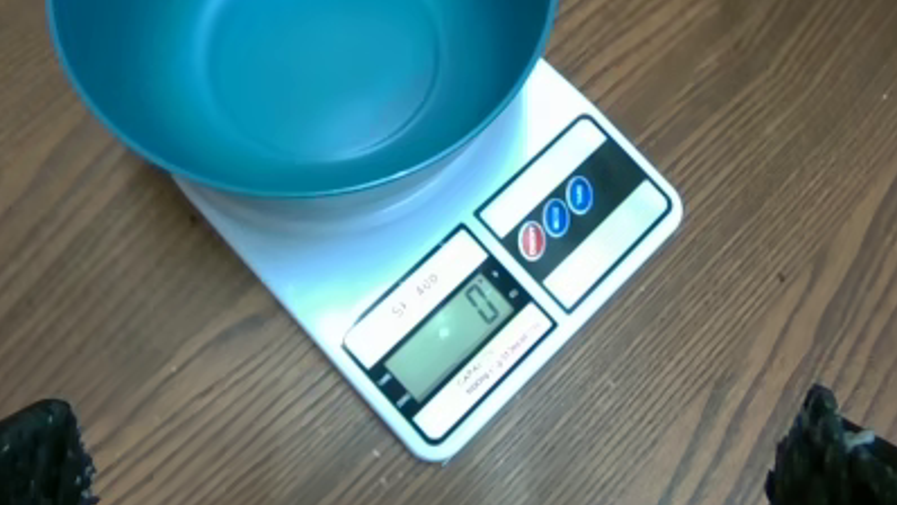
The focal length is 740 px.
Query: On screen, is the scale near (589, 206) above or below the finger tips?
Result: above
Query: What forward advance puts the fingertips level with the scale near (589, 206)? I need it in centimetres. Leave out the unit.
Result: 19.8
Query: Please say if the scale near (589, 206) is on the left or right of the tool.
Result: right
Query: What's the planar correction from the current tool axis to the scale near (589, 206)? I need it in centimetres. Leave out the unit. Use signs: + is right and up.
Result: [6.0, -7.0]
